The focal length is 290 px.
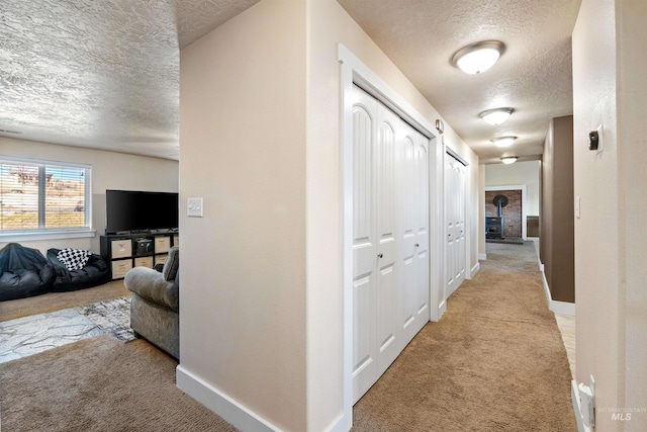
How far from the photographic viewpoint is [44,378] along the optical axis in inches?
84.4

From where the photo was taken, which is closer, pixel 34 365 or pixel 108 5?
pixel 108 5

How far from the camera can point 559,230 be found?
3492mm

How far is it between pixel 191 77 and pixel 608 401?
2.73 metres

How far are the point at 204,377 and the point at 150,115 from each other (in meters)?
3.17

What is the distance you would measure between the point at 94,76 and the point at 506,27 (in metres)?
3.22

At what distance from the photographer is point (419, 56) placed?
215 centimetres

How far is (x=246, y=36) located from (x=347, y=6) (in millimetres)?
585

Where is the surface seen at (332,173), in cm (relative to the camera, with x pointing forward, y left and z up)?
(153, -5, 22)

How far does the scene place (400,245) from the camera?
2473mm

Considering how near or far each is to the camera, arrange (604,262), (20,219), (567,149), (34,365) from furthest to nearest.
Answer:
(20,219) > (567,149) > (34,365) > (604,262)

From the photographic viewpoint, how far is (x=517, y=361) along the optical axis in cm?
234

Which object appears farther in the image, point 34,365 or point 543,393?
point 34,365

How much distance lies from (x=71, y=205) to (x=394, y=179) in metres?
5.79

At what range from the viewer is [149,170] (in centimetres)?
611

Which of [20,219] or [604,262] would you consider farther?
[20,219]

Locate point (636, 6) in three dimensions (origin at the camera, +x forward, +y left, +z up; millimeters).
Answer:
(948, -1029, 688)

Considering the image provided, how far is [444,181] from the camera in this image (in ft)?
11.6

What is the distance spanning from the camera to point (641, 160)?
94 cm

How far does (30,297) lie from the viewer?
4.15 m

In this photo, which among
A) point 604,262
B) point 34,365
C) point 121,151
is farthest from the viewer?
point 121,151

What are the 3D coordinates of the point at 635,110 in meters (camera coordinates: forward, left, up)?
(0.95, -1.02, 0.35)

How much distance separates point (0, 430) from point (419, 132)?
3.75 metres
